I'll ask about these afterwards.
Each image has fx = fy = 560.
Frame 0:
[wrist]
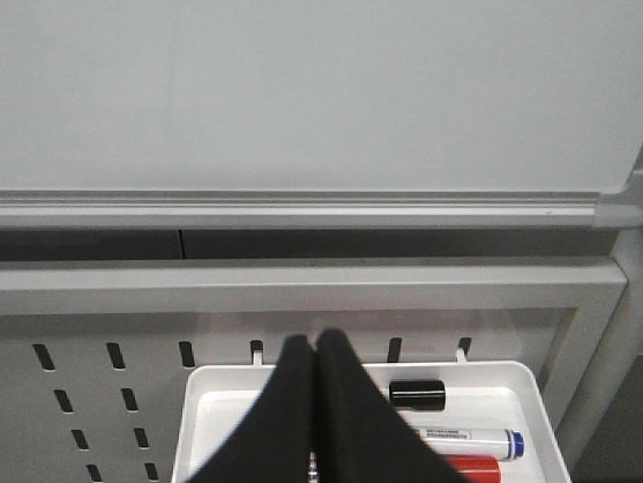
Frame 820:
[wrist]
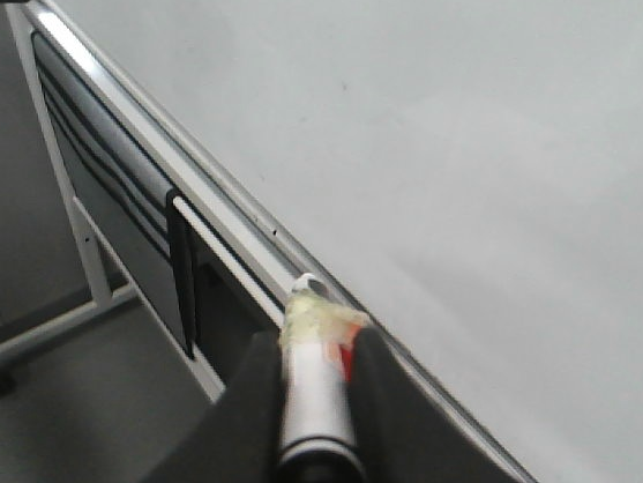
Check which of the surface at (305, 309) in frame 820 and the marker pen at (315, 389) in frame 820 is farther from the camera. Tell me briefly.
The surface at (305, 309) in frame 820.

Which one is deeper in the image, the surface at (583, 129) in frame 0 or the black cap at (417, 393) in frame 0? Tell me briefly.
The black cap at (417, 393) in frame 0 lies farther out.

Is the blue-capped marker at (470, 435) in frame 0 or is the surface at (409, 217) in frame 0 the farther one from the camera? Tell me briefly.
The more distant is the blue-capped marker at (470, 435) in frame 0.

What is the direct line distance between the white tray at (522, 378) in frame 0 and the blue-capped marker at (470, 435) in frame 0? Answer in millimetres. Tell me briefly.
~50 mm

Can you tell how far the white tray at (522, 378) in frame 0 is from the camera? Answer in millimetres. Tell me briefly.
The camera is 333 mm from the white tray at (522, 378) in frame 0.

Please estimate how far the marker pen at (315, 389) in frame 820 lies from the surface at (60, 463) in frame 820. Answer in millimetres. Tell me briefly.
Looks like 1253 mm.

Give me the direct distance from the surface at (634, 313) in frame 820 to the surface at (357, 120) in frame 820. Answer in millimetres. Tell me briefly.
It's about 146 mm.

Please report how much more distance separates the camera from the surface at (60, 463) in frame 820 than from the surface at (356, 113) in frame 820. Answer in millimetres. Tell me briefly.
Around 878 mm deeper.

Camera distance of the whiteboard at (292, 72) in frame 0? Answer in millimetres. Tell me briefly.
228 mm, roughly.

